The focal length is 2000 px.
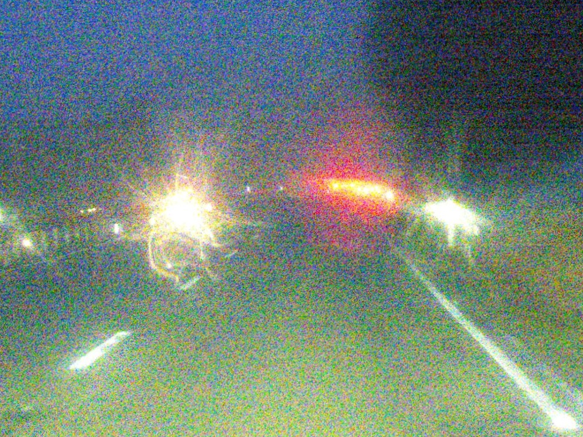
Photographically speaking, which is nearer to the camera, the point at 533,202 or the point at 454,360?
the point at 454,360

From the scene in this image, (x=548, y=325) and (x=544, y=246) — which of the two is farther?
(x=544, y=246)

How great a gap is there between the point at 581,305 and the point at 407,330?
2.39 meters

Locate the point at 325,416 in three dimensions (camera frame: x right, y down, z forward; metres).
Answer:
(0.22, 1.29, 13.06)

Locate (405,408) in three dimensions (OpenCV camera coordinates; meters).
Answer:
(0.78, 1.29, 13.67)

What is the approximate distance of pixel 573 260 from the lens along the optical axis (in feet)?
87.6

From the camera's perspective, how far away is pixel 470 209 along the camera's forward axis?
38.2 meters

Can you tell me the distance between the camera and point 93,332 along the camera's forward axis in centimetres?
1904

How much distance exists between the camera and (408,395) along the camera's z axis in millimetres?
13971

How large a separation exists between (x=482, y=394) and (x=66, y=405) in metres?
3.04

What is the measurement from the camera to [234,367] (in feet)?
54.1

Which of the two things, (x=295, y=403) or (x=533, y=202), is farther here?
(x=533, y=202)

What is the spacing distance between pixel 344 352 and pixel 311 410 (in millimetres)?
4240

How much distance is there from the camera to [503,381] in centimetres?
1532

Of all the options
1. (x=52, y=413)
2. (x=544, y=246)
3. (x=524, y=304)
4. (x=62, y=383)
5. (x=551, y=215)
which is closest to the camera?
(x=52, y=413)

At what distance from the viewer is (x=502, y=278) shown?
28319mm

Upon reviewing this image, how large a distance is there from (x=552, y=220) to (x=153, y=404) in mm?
21479

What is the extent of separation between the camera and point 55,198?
4022 cm

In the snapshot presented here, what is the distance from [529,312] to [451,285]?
7.19 metres

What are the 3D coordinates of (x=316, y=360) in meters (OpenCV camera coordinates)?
(0.21, 1.20, 17.11)

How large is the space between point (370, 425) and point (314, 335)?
6.64m

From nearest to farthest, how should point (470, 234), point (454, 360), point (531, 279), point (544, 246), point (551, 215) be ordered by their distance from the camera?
point (454, 360) → point (531, 279) → point (544, 246) → point (551, 215) → point (470, 234)

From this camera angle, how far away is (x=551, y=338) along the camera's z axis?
17451 mm
